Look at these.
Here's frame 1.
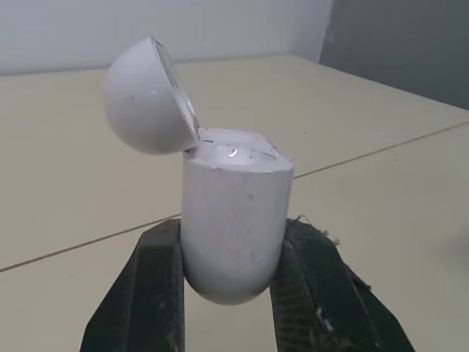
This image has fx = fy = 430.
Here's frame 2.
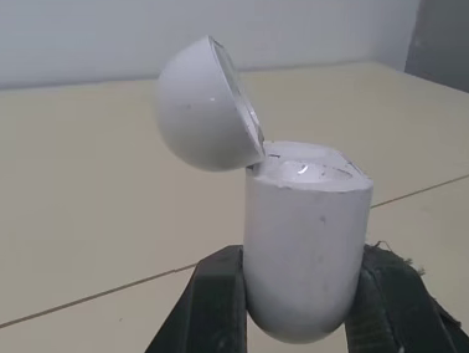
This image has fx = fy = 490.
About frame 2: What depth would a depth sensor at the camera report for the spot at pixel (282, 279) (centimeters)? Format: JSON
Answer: {"estimate_cm": 7.6}
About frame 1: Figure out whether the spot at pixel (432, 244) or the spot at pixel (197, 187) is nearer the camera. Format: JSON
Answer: {"estimate": "spot at pixel (197, 187)"}
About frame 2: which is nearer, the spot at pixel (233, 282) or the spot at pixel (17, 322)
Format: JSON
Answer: {"estimate": "spot at pixel (233, 282)"}
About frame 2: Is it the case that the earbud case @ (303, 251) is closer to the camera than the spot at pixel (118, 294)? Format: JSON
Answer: {"estimate": true}
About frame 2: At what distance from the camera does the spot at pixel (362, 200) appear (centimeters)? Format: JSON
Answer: {"estimate_cm": 7.4}
